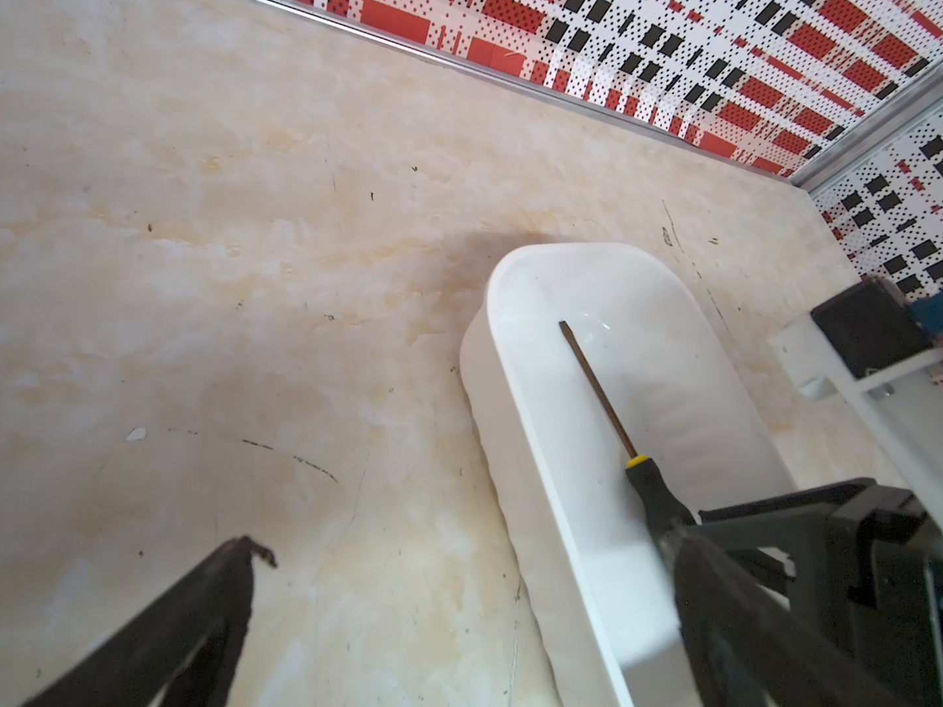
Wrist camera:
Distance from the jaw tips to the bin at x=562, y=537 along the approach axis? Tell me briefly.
About 5.5 cm along the axis.
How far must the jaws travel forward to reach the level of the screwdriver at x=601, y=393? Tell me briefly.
Looks like 18.2 cm.
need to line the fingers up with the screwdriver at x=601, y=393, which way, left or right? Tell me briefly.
Easy: right.
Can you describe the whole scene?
A white plastic tray with rounded corners sits on a beige, marble-patterned surface with dark scuffs and specks, and a screwdriver with a black and yellow handle lies inside it. Dark gripper fingers reach in from the bottom of the view, and more black and white equipment is at the right. Along the top is a perforated panel patterned in red, black and white.
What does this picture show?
It shows a screwdriver in a white plastic tray on a beige marble-look surface, with parts of a robot gripper in view.
